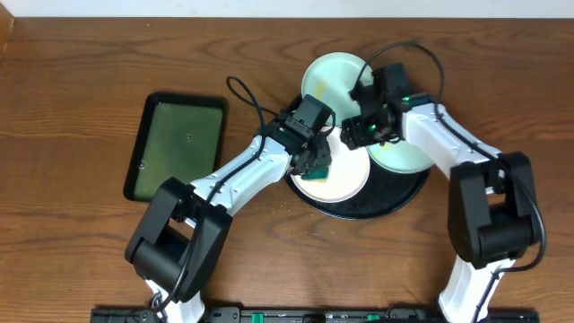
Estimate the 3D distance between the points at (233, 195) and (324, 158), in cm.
32.8
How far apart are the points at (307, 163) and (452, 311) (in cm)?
34.5
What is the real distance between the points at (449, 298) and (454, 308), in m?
0.016
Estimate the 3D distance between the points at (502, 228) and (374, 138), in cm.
37.7
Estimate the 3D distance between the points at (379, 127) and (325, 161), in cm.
12.7
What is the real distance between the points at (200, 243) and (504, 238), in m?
0.360
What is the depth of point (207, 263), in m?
0.469
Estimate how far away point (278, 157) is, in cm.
58.7
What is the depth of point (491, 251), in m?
0.496
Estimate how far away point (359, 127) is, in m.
0.838
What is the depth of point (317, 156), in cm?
79.5
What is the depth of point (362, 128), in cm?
84.1
